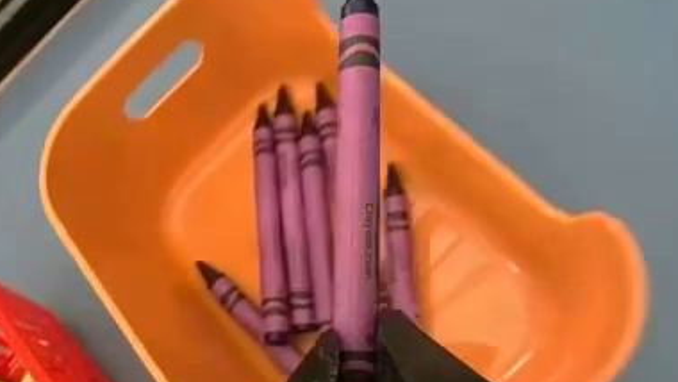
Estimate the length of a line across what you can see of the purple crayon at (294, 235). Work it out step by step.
Real size ≈ 9.0 cm
Edges: (281, 88), (303, 330)
Apparent size = √((303 − 281)² + (330 − 88)²) = 243 px
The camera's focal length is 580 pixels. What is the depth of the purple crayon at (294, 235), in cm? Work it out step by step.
Depth = focal length × real size / apparent size = 580 × 9.0 / 243 = 21.5 cm
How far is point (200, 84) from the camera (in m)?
0.20
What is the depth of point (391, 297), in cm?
18.7
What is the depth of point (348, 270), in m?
0.10
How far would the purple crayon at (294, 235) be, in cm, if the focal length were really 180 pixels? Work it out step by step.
Depth = focal length × real size / apparent size = 180 × 9.0 / 243 = 6.7 cm
